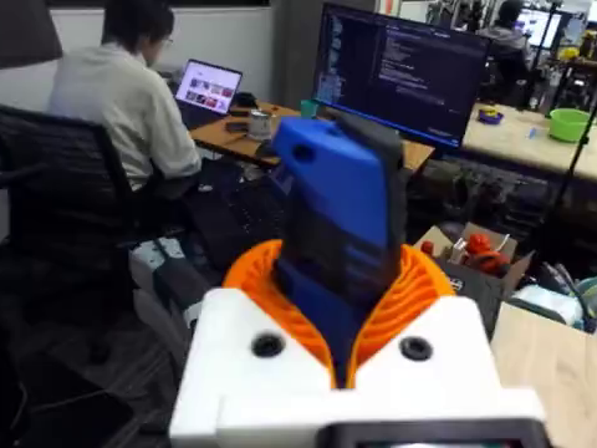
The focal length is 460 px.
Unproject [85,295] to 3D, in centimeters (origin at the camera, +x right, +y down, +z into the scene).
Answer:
(-93.9, 31.6, 207.8)

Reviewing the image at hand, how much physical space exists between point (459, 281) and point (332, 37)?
112.0 cm

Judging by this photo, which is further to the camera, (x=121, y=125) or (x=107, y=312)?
(x=107, y=312)

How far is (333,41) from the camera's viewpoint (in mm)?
1628

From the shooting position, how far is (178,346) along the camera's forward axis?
0.581 m

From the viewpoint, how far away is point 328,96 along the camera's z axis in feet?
5.684

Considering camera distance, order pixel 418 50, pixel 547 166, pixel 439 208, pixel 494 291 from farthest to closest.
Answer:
pixel 439 208, pixel 547 166, pixel 418 50, pixel 494 291

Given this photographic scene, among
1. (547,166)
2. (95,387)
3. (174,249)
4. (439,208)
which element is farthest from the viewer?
(439,208)

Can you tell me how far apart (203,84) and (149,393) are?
1294 mm

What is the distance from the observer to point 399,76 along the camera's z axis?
59.81 inches

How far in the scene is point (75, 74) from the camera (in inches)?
58.65

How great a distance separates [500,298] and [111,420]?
52.66 inches

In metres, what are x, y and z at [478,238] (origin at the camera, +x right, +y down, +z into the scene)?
(0.493, 0.039, 1.220)

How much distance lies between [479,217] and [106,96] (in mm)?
2189

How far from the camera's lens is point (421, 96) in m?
1.495

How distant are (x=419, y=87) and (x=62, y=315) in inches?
66.24

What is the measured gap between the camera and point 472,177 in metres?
2.887

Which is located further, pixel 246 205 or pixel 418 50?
pixel 418 50

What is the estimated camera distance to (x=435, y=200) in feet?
9.238

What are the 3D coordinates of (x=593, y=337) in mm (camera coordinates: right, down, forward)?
(562, 217, 835)

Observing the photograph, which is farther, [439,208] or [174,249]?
[439,208]

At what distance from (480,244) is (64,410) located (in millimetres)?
1443

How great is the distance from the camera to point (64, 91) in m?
1.505
